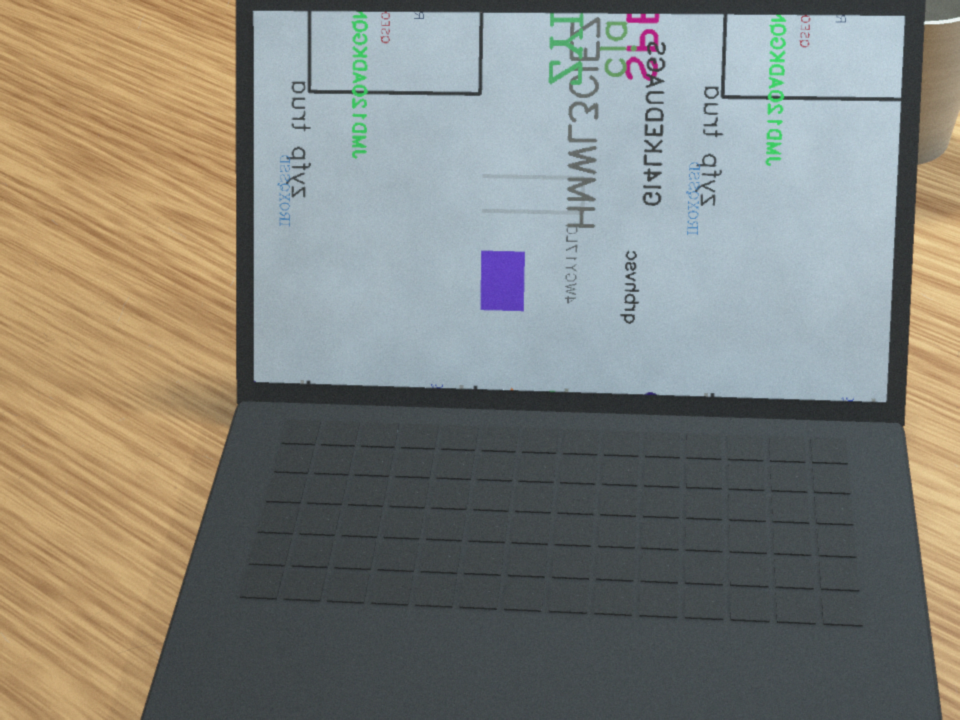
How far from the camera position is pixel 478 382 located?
798 millimetres

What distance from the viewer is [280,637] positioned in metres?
0.700

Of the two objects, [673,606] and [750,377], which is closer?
[673,606]

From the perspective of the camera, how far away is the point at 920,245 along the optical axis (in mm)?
898

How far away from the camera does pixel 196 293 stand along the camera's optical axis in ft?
2.943

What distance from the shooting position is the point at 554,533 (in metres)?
0.737

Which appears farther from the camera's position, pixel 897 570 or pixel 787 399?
pixel 787 399

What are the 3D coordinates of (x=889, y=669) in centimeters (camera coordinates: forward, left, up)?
(67.3, -16.5, -12.5)

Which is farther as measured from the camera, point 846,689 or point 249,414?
point 249,414

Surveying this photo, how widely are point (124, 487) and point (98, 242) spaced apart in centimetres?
19.9

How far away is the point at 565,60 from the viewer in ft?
2.541

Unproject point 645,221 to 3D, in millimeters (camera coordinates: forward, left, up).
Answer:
(780, -77, 65)

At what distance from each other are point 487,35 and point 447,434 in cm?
18.7

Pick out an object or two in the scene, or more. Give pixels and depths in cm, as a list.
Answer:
- laptop (566, 368): 79.2 cm

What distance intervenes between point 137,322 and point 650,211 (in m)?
0.284

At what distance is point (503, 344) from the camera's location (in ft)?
2.606

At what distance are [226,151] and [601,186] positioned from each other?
0.306m

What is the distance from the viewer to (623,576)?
28.15 inches
